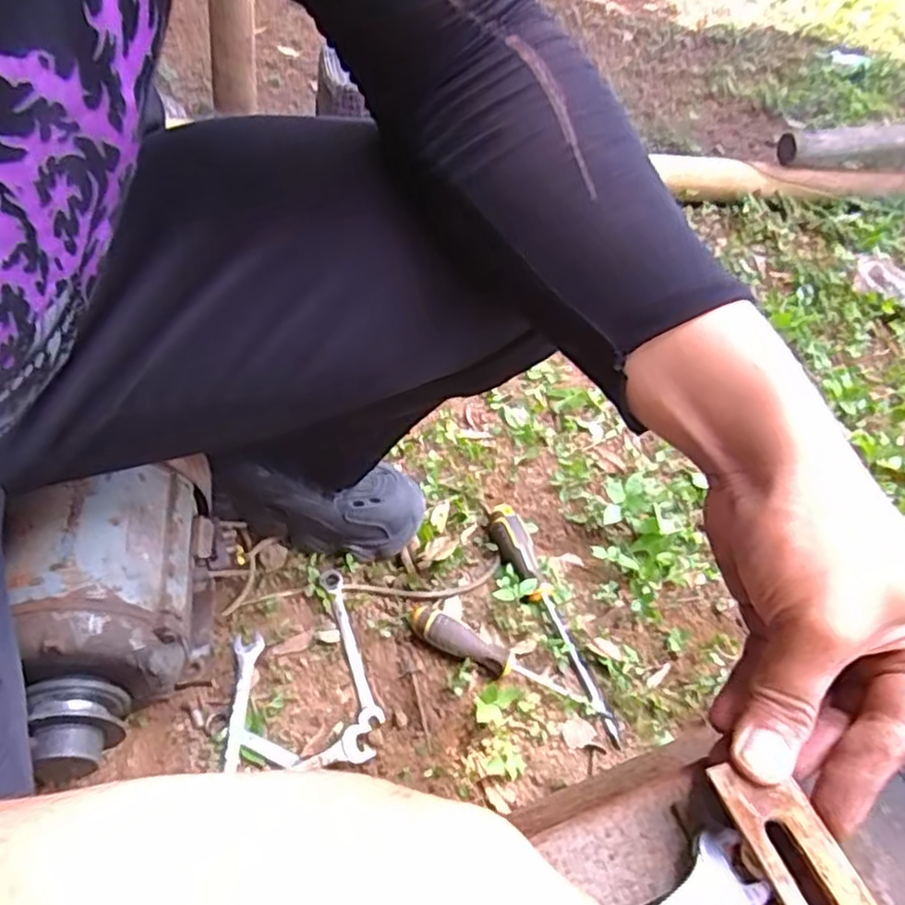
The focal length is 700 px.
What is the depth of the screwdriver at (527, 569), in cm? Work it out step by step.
Opposite edges: (494, 505), (616, 748)
Actual size parallel to the image plane: about 26.1 cm
Size in the image = sqrt((616 - 494)^2 + (748 - 505)^2) = 272 px
Distance from the camera = focal length * actual size / size in the image = 700 * 26.1 / 272 = 67.2 cm
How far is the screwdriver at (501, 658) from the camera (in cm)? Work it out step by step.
Opposite edges: (413, 610), (587, 704)
Actual size parallel to the image plane: about 17.9 cm
Size in the image = sqrt((587 - 413)^2 + (704 - 610)^2) = 198 px
Distance from the camera = focal length * actual size / size in the image = 700 * 17.9 / 198 = 63.3 cm
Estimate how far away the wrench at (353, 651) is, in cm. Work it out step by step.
Opposite edges: (326, 572), (374, 728)
Actual size parallel to the image plane: about 15.1 cm
Size in the image = sqrt((374 - 326)^2 + (728 - 572)^2) = 163 px
Distance from the camera = focal length * actual size / size in the image = 700 * 15.1 / 163 = 64.8 cm
